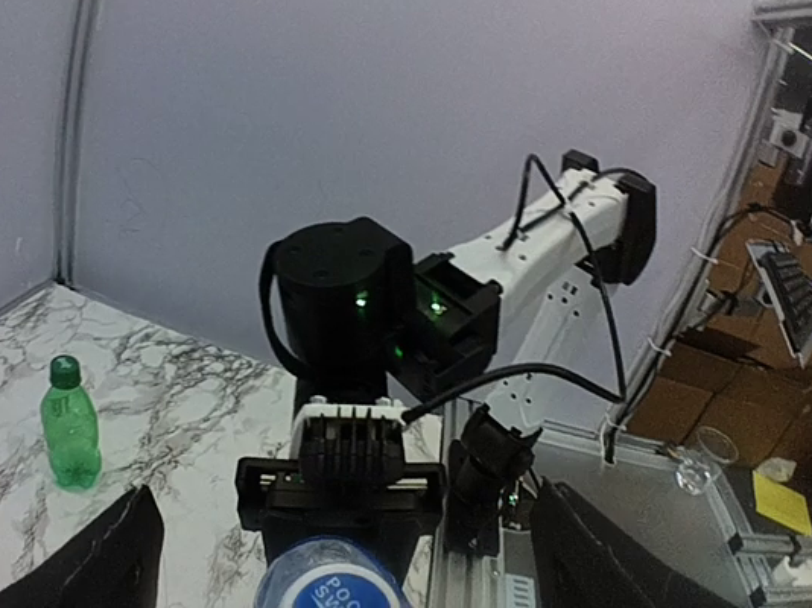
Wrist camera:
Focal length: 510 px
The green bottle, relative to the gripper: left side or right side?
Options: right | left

left

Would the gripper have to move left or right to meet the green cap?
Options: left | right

left

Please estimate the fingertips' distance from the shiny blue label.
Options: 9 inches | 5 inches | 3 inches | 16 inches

3 inches

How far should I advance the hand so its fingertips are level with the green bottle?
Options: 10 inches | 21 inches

10 inches

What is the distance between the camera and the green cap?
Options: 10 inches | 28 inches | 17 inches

17 inches

